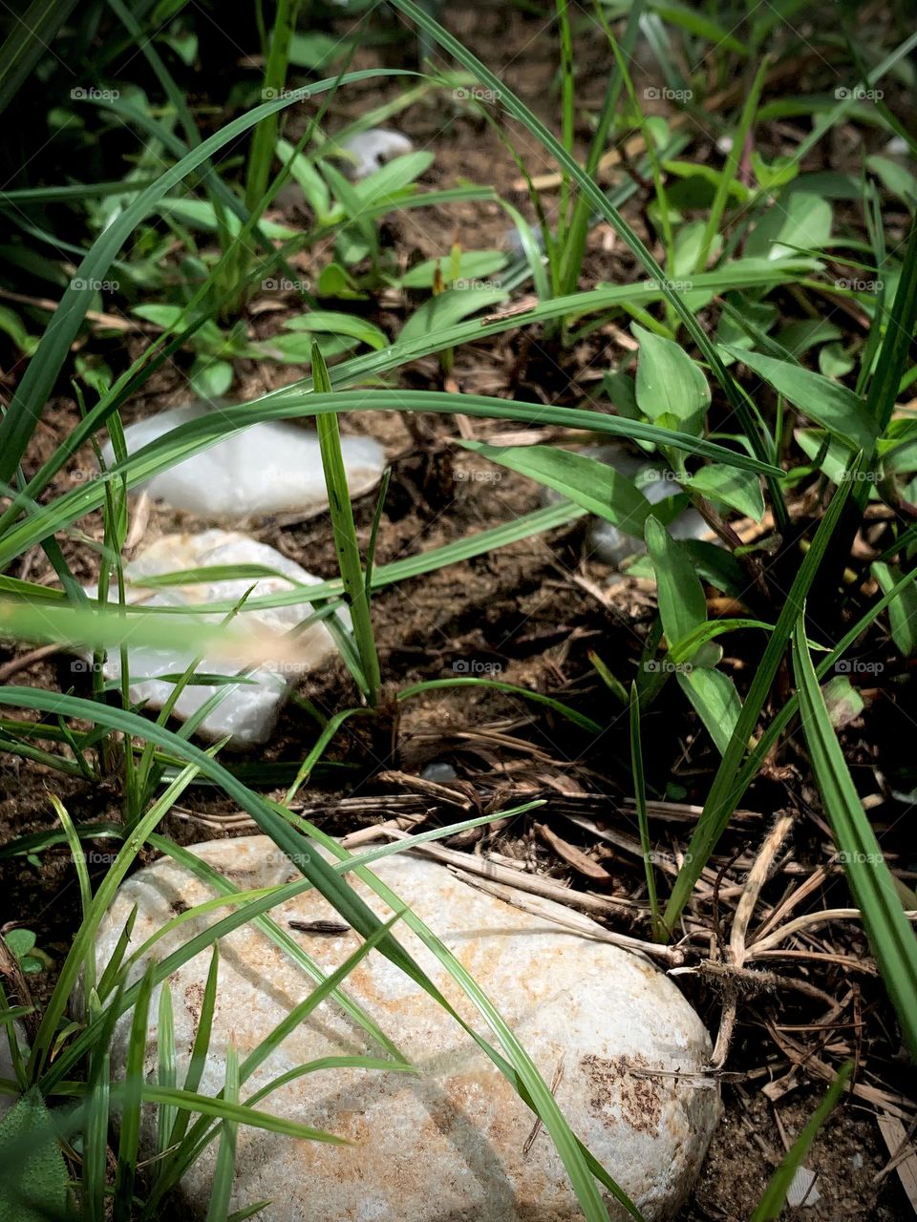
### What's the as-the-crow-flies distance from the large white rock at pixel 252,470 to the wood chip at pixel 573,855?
150 millimetres

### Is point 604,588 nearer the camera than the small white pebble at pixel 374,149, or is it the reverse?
point 604,588

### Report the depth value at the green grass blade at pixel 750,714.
288 millimetres

